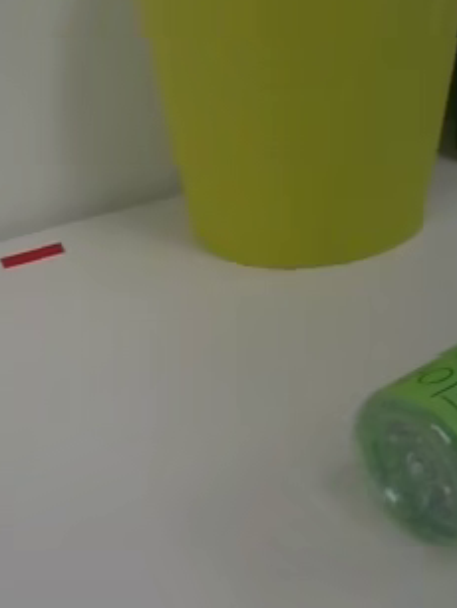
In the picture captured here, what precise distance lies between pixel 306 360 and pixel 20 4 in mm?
312

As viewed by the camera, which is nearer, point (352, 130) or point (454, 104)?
point (352, 130)

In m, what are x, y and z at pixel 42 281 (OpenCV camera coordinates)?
(-0.124, -0.015, 0.519)

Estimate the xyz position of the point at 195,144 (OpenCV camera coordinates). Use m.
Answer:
(-0.021, -0.093, 0.483)

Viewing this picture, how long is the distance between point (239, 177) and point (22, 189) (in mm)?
192

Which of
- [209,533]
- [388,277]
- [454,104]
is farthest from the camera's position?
[454,104]

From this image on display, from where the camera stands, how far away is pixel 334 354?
1.354 feet

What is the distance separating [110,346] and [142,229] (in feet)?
0.498

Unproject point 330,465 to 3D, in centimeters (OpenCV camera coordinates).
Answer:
(4.4, 7.0, 33.7)

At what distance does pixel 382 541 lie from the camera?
0.970 feet

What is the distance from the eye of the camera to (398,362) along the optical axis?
40.2 centimetres

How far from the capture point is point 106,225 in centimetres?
58.6

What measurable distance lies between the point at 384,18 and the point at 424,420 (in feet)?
0.771

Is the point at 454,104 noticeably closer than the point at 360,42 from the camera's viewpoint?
No

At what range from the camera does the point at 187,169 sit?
506 mm

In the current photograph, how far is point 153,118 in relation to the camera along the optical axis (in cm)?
60.0

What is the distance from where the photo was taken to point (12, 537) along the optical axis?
31.3 cm

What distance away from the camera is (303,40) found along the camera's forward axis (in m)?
0.421

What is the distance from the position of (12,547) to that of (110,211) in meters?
0.354

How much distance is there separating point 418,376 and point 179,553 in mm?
112

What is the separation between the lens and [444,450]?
269 millimetres

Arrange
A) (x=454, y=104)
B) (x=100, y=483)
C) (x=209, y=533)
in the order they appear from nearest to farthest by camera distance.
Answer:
(x=209, y=533), (x=100, y=483), (x=454, y=104)
